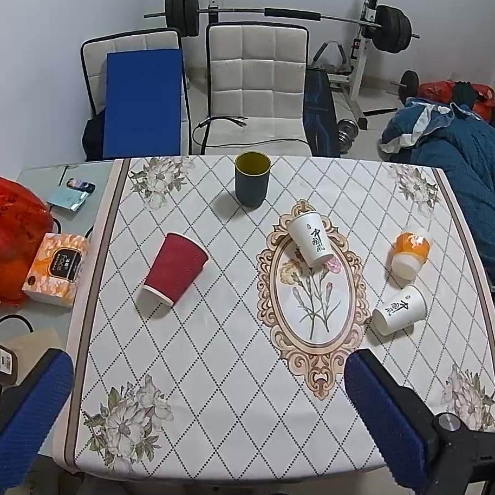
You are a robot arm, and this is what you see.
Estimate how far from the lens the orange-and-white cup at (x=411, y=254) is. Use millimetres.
548 millimetres
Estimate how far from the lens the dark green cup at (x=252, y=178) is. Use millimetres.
617 millimetres
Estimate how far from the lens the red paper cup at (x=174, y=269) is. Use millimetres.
564 millimetres
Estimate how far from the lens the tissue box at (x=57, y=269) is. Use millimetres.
583 millimetres
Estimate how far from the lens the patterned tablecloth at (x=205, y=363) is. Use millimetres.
534 millimetres
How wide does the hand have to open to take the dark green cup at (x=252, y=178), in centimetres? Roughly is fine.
6 centimetres
